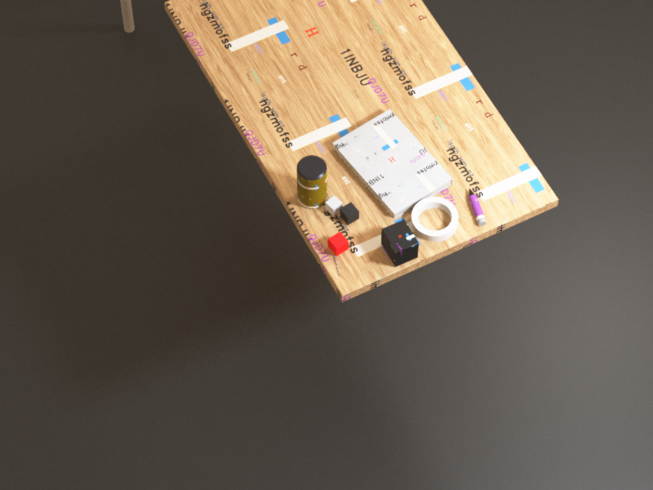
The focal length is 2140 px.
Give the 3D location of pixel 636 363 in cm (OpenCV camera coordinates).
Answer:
(76.6, 29.4, 529.8)

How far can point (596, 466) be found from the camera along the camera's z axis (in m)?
5.148

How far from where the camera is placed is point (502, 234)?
549.9cm

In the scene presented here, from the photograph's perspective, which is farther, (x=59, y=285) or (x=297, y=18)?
(x=59, y=285)

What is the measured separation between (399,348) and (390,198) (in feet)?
2.168

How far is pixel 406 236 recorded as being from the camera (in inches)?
183.90

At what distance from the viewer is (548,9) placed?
588.7cm

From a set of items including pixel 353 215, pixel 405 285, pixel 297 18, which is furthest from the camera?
pixel 405 285

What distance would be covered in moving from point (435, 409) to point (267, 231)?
66.4 cm

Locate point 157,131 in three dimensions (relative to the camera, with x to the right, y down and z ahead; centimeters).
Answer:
(-44.6, -29.9, 567.4)

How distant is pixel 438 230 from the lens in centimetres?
472.3

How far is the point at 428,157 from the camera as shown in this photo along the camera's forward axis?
4829 millimetres

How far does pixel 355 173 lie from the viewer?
4.831m

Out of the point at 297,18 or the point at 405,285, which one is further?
the point at 405,285

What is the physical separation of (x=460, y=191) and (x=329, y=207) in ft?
0.987

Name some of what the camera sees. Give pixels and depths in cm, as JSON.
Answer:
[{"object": "cube", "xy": [333, 205], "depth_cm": 475.6}]

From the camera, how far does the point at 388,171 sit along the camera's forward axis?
15.775 ft

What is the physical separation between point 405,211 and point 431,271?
2.261ft
